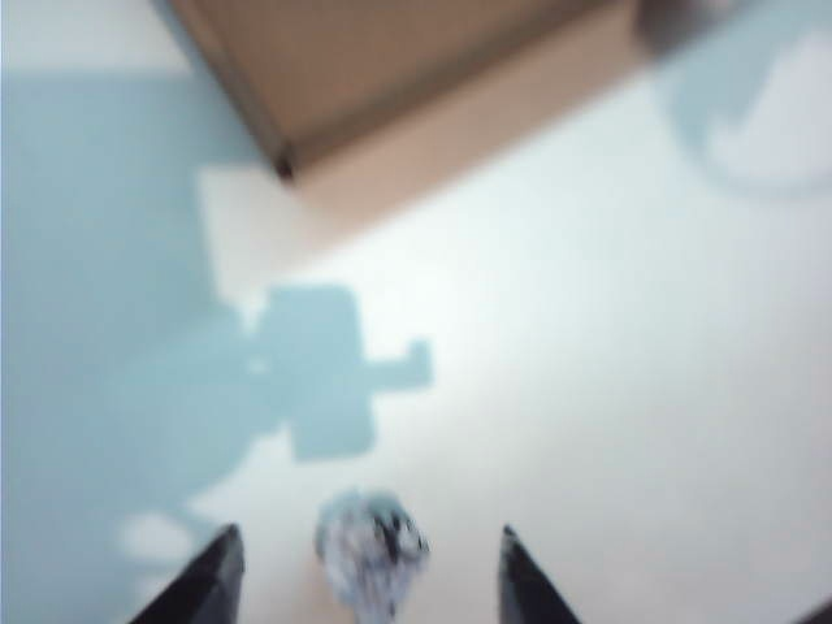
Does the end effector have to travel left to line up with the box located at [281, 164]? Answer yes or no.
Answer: Yes.
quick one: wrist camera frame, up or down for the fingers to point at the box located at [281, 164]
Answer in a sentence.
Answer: To line up on the box located at [281, 164], the camera view shows the gripper should go up.
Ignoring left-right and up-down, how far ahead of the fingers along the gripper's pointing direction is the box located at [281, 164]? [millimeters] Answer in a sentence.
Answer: Along where the gripper points, the separation between its tips and the box located at [281, 164] is 145 mm.
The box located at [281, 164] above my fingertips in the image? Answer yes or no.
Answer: Yes.
